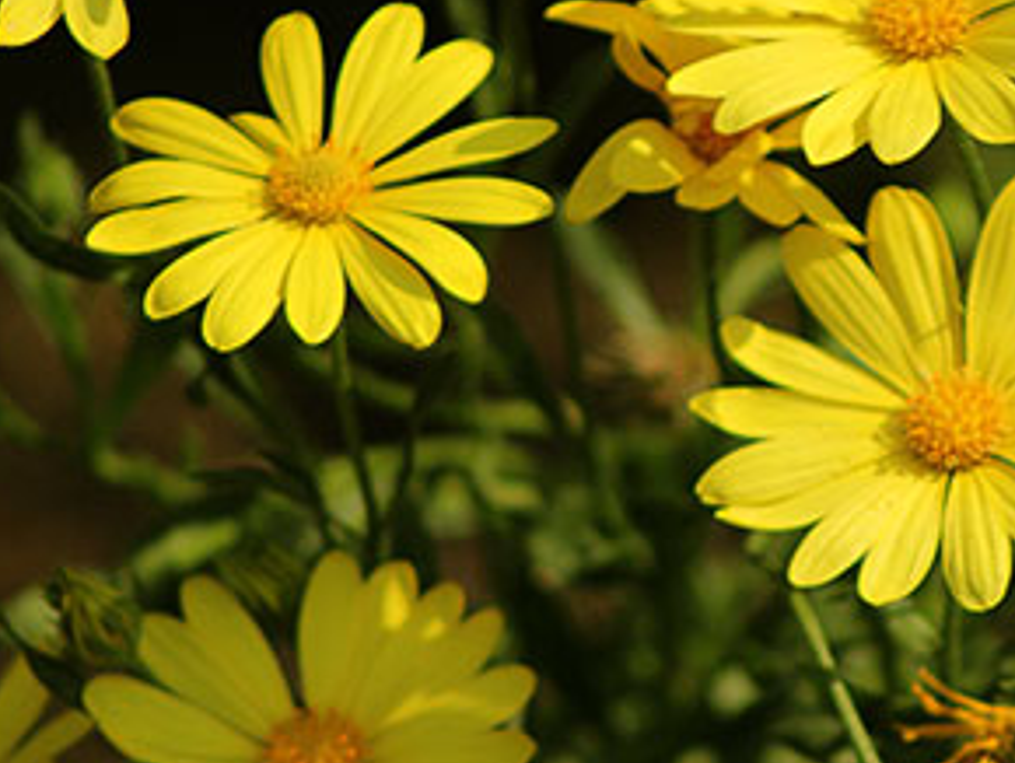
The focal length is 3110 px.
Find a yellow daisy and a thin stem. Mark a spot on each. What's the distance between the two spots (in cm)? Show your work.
Yellow daisy: at (946, 397), depth ≈ 38.5 cm
Thin stem: at (355, 446), depth ≈ 39.4 cm
Offset across the image ≈ 7.5 cm
Depth offset = 39.4 − 38.5 = 0.9 cm
Distance = √(offset across the image² + depth offset²) = √(7.5² + 0.9²) = 7.6 cm
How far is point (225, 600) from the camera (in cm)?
39.7
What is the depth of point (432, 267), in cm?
37.1
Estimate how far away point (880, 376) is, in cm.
39.4
